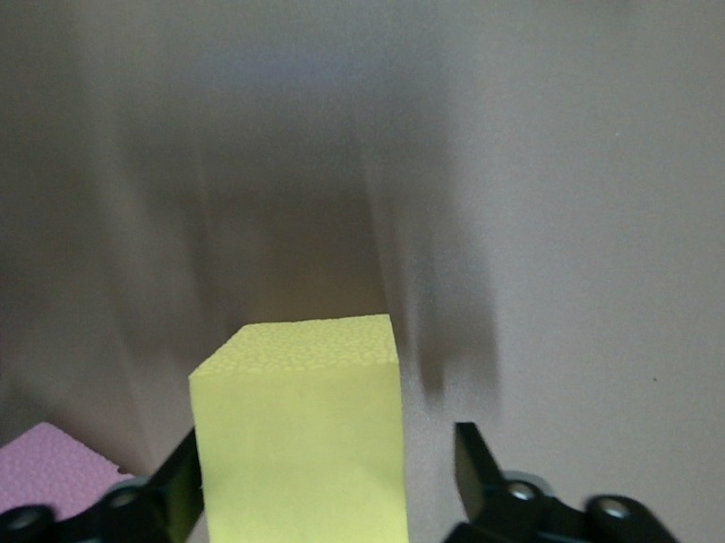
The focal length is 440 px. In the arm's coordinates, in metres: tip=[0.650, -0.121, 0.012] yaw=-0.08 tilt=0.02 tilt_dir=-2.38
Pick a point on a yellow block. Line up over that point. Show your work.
Yellow block: pixel (300, 434)
Going straight down, the gripper lands at: (335, 432)
Error right in the image ≈ -0.005 m
Error up in the image ≈ 0.024 m
Image right, in the arm's axes = (cos(yaw), sin(yaw)) = (cos(-0.08), sin(-0.08)) = (0.997, -0.080)
Image up, in the arm's axes = (-sin(yaw), cos(yaw)) = (0.080, 0.997)
Move = error right * image right + error up * image up = -0.005 * (0.997, -0.080) + 0.024 * (0.080, 0.997) = (-0.003, 0.024) m
Target = tip + move = (0.650, -0.121) + (-0.003, 0.024) = (0.647, -0.097) m
Distance to move = sqrt((-0.003)^2 + 0.024^2) = 0.024 m
Lined up before the move (within 0.02 m)? 0.024 >= 0.02, so no
